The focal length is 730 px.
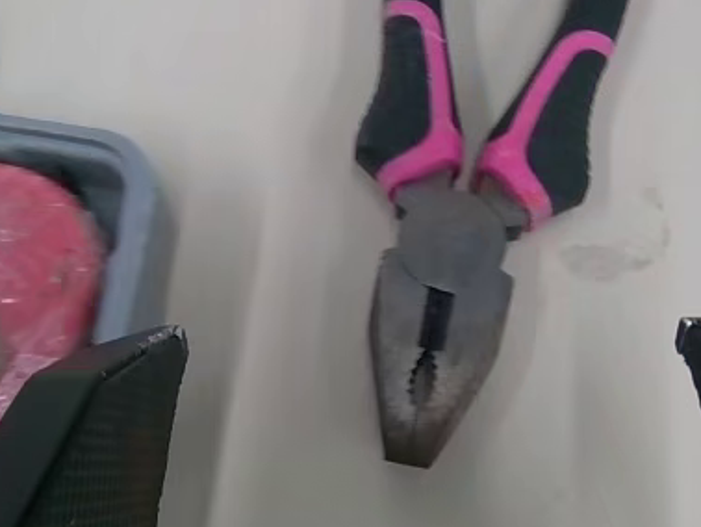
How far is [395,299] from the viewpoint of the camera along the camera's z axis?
0.15 metres

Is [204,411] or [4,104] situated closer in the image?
[204,411]

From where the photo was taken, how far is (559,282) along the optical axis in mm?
159

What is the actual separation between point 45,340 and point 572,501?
10.8 centimetres

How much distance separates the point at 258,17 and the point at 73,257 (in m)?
0.08

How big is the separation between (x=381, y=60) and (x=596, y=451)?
97 millimetres

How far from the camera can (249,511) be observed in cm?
14.6

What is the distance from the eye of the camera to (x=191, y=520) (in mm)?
146

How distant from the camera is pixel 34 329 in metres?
0.14

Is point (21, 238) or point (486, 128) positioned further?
point (486, 128)

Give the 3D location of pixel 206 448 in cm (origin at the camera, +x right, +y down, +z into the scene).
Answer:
(-3.0, 3.8, 15.1)

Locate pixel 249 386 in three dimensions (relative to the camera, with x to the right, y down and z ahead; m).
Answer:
(-0.021, 0.026, 0.155)

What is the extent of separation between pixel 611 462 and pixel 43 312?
0.12 metres

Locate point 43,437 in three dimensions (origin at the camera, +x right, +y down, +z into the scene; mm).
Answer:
(-28, 16, 66)

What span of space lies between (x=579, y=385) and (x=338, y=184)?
0.228 feet

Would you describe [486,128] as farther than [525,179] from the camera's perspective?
Yes

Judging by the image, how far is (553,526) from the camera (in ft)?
0.47

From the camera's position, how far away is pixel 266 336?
15.9 cm

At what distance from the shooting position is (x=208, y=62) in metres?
0.18

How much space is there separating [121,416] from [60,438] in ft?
0.04

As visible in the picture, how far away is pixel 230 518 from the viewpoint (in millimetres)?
146
